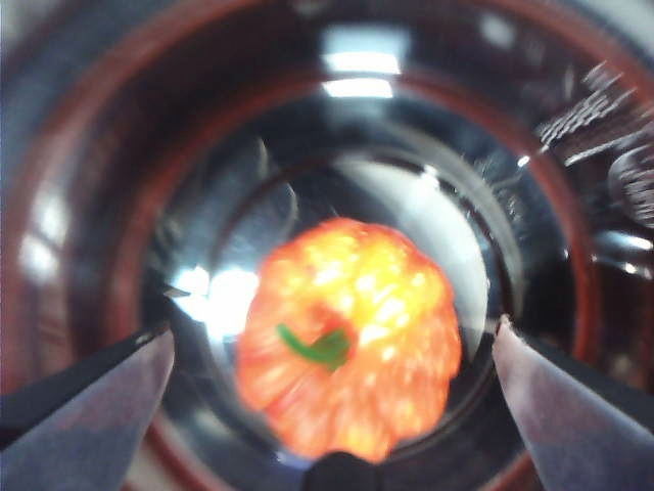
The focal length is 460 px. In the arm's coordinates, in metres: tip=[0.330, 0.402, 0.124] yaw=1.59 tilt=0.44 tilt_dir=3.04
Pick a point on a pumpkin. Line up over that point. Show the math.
Pumpkin: at (353, 339)
Spot straight below the gripper: (333, 331)
Offset right in the image ≈ 0.006 m
Offset up in the image ≈ -0.002 m
Image right, in the arm's axes = (cos(yaw), sin(yaw)) = (cos(1.59), sin(1.59)) = (-0.019, 1.000)
Image up, in the arm's axes = (-sin(yaw), cos(yaw)) = (-1.000, -0.019)
Move = offset right · image right + offset up · image up = 0.006 · (-0.019, 1.000) + (-0.002) · (-1.000, -0.019) = (0.002, 0.006) m
Goal = tip + move = (0.330, 0.402) + (0.002, 0.006) = (0.332, 0.408) m
Length of the move = √(0.002² + 0.006²) = 0.006 m
Already lined up (within 0.02 m)? 0.006 < 0.02, so yes
